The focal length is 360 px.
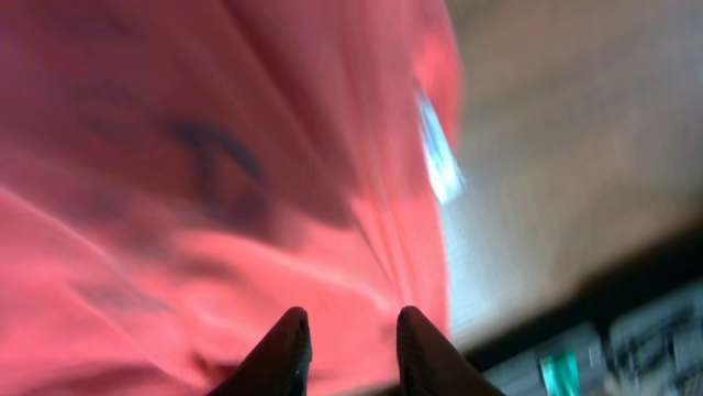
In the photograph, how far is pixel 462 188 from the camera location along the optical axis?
184 millimetres

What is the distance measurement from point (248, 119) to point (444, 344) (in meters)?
0.09

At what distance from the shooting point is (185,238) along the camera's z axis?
0.434 feet

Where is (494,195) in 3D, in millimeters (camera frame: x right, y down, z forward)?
(74, -2, 188)

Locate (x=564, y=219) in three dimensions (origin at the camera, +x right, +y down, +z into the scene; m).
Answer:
(0.119, 0.012, 0.200)

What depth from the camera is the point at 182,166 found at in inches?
4.77

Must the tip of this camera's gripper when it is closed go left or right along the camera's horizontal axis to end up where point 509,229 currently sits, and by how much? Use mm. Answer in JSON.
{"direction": "right", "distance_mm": 87}

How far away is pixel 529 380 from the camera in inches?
8.77

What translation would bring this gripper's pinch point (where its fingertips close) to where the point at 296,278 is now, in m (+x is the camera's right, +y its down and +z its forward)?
(-0.024, 0.000, 0.056)

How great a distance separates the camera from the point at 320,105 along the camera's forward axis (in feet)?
0.40

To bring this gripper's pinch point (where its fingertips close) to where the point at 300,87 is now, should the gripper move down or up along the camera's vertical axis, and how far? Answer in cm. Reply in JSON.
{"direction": "up", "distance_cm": 7.0}

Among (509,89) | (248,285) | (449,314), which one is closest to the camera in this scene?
(248,285)

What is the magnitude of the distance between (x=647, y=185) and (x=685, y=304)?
0.08m

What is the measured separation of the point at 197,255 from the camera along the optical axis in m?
0.14

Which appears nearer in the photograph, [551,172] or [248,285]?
[248,285]

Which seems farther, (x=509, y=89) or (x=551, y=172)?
(x=551, y=172)

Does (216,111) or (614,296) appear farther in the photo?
(614,296)

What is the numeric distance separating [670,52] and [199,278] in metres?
0.24

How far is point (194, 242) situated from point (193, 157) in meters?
0.03

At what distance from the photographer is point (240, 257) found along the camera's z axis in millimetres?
140

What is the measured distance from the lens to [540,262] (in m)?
0.21

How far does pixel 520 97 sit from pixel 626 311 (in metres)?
0.17

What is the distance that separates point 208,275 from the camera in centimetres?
14.0

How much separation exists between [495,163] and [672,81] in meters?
0.10

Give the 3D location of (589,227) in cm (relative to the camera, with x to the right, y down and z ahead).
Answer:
(13.6, 1.6, 20.5)

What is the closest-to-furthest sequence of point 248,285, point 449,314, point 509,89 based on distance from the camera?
point 248,285
point 509,89
point 449,314

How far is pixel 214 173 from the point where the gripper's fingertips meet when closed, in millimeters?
70
